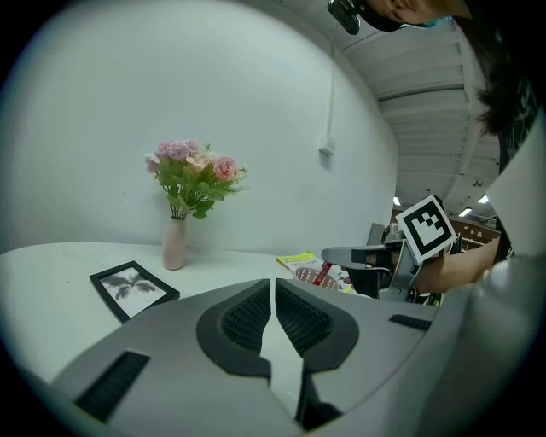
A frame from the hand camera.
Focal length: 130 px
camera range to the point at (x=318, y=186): 0.669 meters
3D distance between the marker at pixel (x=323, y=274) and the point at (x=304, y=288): 0.148 meters
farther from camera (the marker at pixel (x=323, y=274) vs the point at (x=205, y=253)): The point at (x=205, y=253)
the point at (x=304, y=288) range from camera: 0.088 meters
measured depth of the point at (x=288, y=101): 0.485 meters
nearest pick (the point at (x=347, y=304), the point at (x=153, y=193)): The point at (x=347, y=304)
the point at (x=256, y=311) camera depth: 0.082 meters
